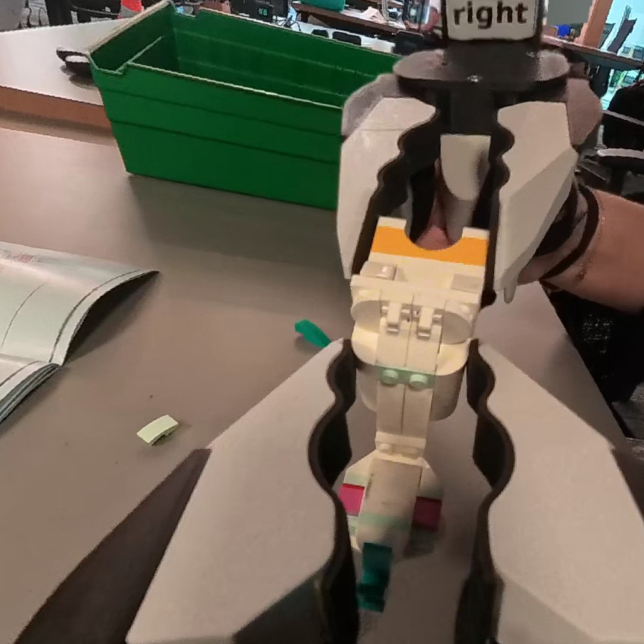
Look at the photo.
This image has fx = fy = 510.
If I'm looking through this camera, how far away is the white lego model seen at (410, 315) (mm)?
126 mm

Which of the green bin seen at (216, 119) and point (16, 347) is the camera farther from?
the green bin seen at (216, 119)

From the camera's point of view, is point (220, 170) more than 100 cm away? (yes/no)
no

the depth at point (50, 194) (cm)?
49.6 cm

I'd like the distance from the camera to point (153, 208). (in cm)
50.0 cm

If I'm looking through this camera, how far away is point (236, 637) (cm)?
6.1 cm

